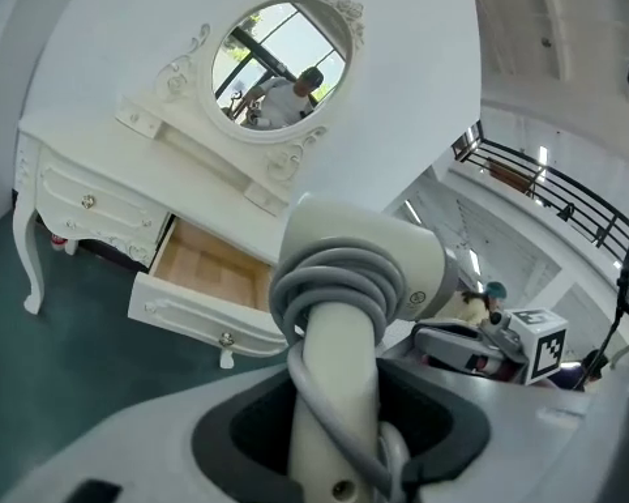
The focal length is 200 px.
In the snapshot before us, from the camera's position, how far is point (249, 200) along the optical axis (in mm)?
783

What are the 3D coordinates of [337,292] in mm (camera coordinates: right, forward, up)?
(12, 106, -22)

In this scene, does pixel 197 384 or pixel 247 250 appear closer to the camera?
pixel 247 250

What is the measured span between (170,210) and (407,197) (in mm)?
5272

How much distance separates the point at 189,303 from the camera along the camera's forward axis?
0.329 meters

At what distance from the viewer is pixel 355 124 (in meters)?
0.840

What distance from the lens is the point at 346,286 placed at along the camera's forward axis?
0.354 feet

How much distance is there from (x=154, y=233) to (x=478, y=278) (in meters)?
6.032

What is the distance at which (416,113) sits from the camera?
84.4 centimetres

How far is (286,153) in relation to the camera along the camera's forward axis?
0.813 meters

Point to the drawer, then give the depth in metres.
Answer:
[204,271], 0.538 metres

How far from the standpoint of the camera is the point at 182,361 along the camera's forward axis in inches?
32.34

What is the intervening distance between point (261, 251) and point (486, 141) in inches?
170.40

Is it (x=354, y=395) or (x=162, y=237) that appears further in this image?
(x=162, y=237)

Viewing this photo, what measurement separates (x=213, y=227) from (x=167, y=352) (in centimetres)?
79.2

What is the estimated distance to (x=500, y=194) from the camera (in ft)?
6.706

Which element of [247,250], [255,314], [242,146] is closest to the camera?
[255,314]

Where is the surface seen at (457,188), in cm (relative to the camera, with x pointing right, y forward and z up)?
(223.8, 264.6, 104.6)
